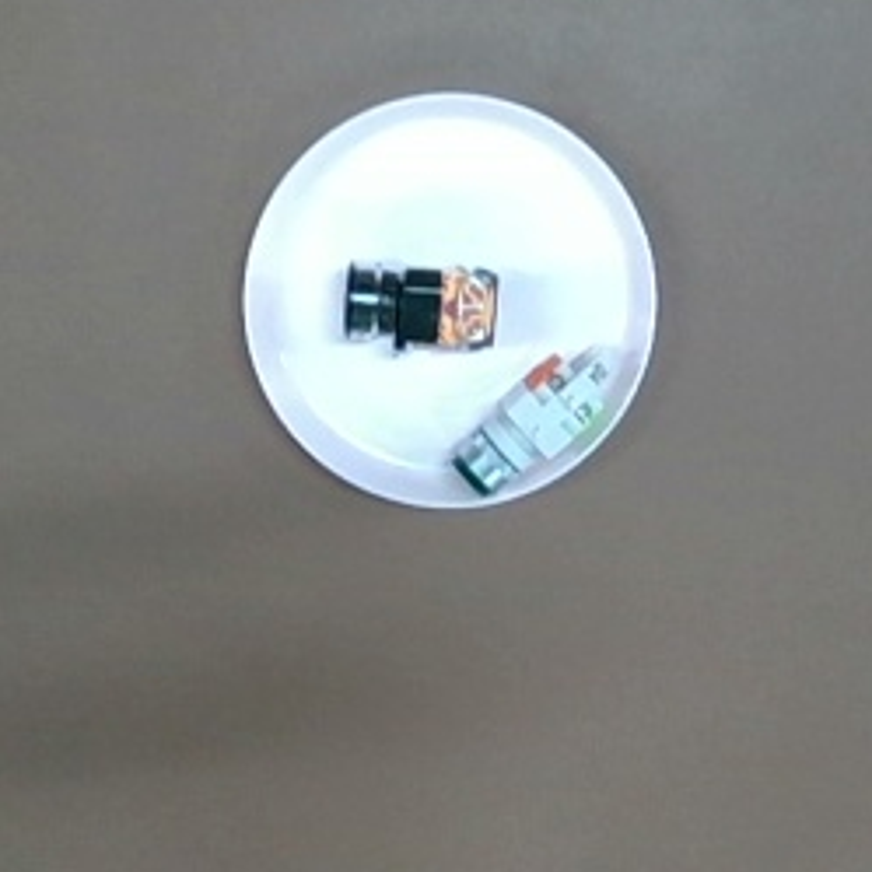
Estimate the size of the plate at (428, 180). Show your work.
Physical size ~ 18.5 cm
Edge pixels: (243, 301), (656, 301)
Size in pixels = 656 - 243 = 413 px
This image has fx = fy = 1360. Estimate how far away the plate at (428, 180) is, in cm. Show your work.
Depth = focal length * physical size / size in pixels = 1360 * 18.5 / 413 = 60.9 cm
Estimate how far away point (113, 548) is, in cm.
63.8
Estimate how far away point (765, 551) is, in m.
0.643
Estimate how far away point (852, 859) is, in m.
0.670
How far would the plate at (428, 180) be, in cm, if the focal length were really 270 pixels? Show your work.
Depth = focal length * physical size / size in pixels = 270 * 18.5 / 413 = 12.1 cm
